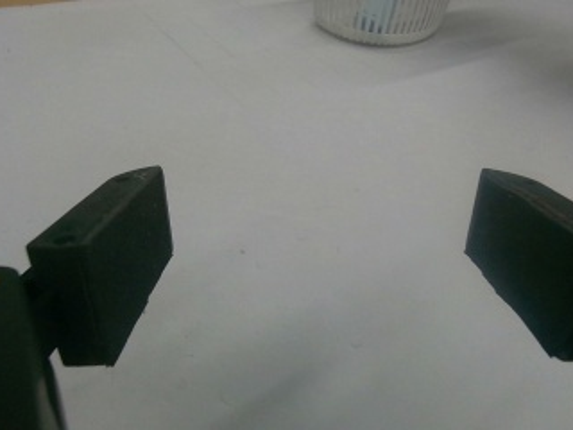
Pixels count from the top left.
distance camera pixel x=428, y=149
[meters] Estimated at 0.240 m.
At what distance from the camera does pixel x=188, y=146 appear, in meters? Somewhere near 0.225 m.
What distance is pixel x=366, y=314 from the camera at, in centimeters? Close to 15.7 cm.
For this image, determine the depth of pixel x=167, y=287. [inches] Maybe 6.3 in.
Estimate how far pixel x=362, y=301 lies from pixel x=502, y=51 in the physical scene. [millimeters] I'd say 326 mm.
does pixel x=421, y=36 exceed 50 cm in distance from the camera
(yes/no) no
